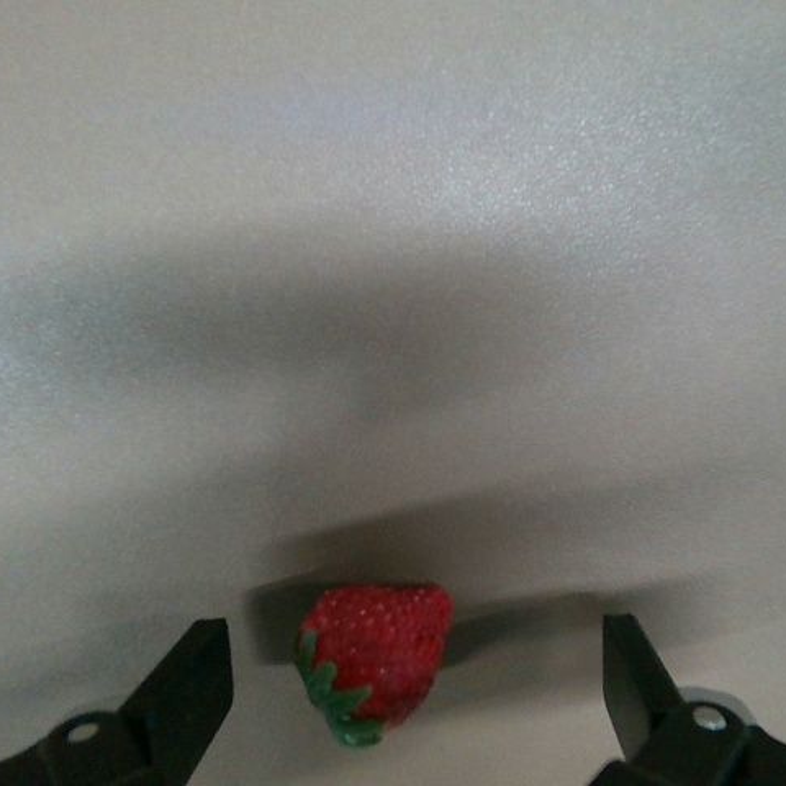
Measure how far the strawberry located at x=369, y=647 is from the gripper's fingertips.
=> 1.3 in.
